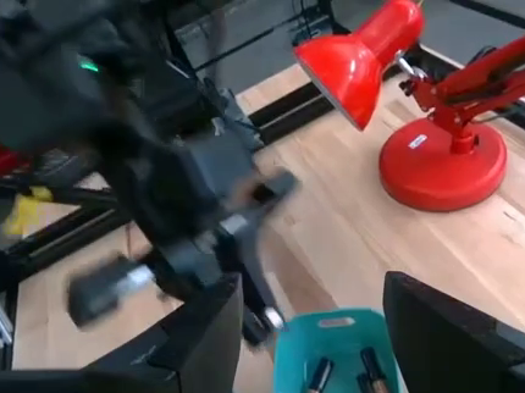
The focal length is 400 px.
fingertip-to-teal tray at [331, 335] distance: 28.3 cm
the red desk lamp lateral position vs fingertips: 18.2 cm right
forward distance from the gripper tips along the gripper's pointing direction to the red desk lamp: 37.3 cm
